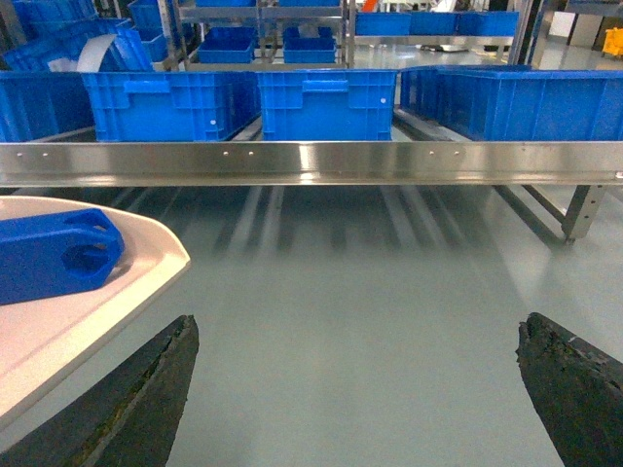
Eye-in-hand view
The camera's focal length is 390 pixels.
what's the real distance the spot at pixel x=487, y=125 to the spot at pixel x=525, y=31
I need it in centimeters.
83.2

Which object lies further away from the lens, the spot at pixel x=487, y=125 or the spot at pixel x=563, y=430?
spot at pixel x=487, y=125

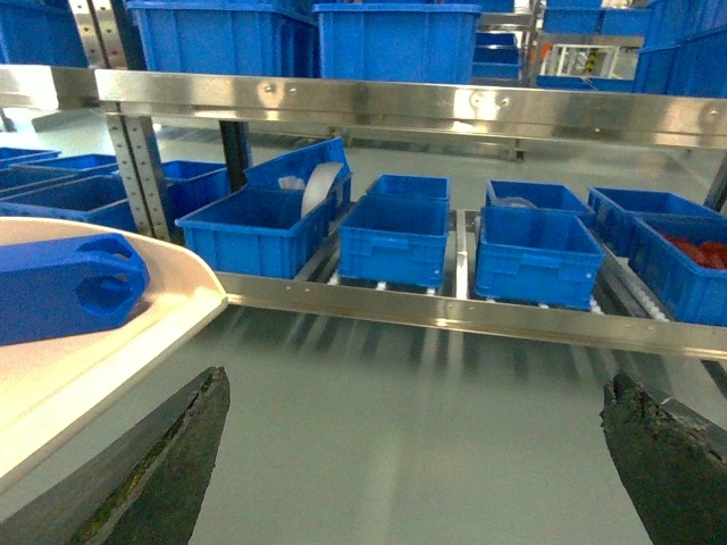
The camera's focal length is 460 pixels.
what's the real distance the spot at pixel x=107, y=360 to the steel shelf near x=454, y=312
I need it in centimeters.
108.2

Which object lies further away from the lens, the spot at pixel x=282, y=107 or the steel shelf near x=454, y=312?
steel shelf near x=454, y=312

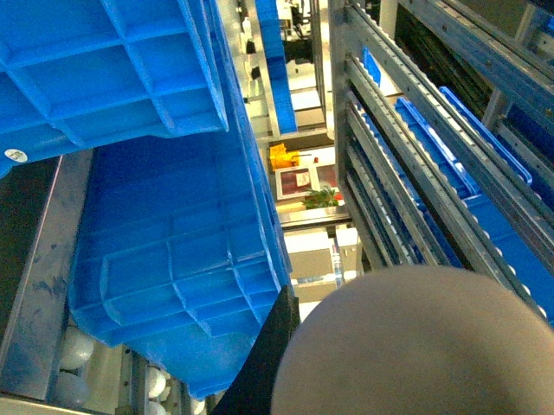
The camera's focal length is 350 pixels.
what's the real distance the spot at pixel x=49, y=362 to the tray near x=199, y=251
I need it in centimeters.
12.4

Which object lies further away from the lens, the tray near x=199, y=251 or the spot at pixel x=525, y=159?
spot at pixel x=525, y=159

